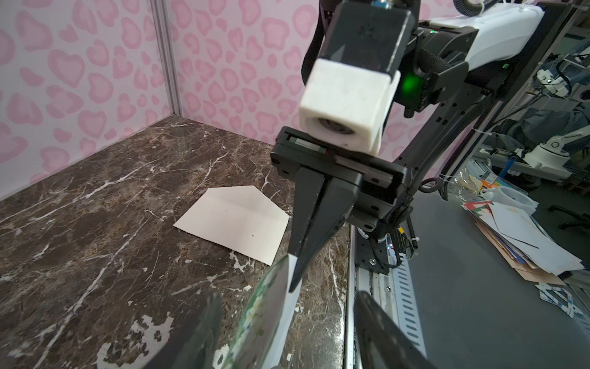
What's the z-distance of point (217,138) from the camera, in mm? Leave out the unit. 719
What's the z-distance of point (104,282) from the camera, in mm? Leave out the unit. 335
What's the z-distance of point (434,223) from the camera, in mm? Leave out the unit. 568
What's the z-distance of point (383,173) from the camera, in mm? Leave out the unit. 147
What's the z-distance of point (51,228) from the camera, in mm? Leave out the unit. 387
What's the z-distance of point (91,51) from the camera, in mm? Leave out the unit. 522
